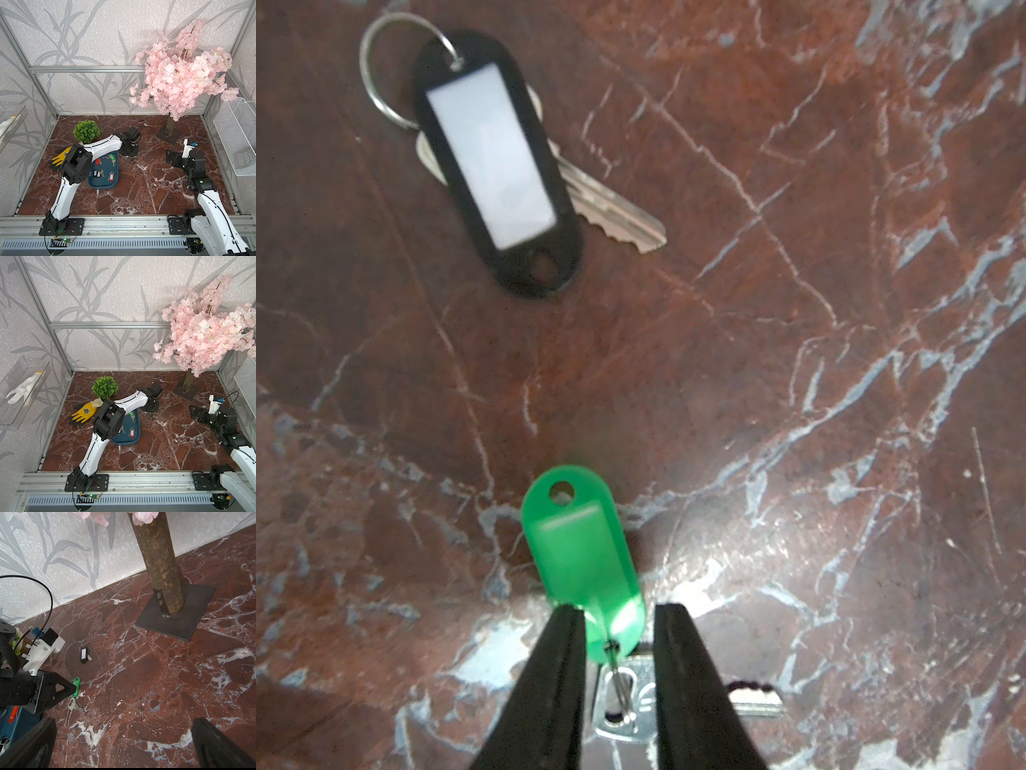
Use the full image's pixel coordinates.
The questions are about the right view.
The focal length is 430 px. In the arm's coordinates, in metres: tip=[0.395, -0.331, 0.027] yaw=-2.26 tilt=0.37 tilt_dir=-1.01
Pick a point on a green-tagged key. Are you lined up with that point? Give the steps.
Green-tagged key: at (579, 546)
Spot straight below the gripper: (614, 597)
Offset right in the picture: about -0.009 m
Offset up in the picture: about 0.012 m
Picture right, in the arm's axes = (cos(yaw), sin(yaw)) = (cos(-2.26), sin(-2.26)) = (-0.636, -0.772)
Picture up, in the arm's axes = (-sin(yaw), cos(yaw)) = (0.772, -0.636)
Move = offset right * picture right + offset up * picture up = -0.009 * (-0.636, -0.772) + 0.012 * (0.772, -0.636) = (0.015, -0.001) m
Target = tip + move = (0.395, -0.331) + (0.015, -0.001) = (0.410, -0.332) m
Distance to move = sqrt(0.015^2 + (-0.001)^2) = 0.015 m
Lined up (within 0.02 m)? 0.015 < 0.02, so yes
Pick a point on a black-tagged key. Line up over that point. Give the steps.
Black-tagged key: at (498, 159)
Spot straight below the gripper: (614, 597)
Offset right in the picture: about -0.024 m
Offset up in the picture: about 0.093 m
Picture right, in the arm's axes = (cos(yaw), sin(yaw)) = (cos(-2.26), sin(-2.26)) = (-0.636, -0.772)
Picture up, in the arm's axes = (-sin(yaw), cos(yaw)) = (0.772, -0.636)
Move = offset right * picture right + offset up * picture up = -0.024 * (-0.636, -0.772) + 0.093 * (0.772, -0.636) = (0.087, -0.041) m
Target = tip + move = (0.395, -0.331) + (0.087, -0.041) = (0.482, -0.372) m
Distance to move = sqrt(0.087^2 + (-0.041)^2) = 0.096 m
Lined up before moving (within 0.02 m)? 0.096 >= 0.02, so no
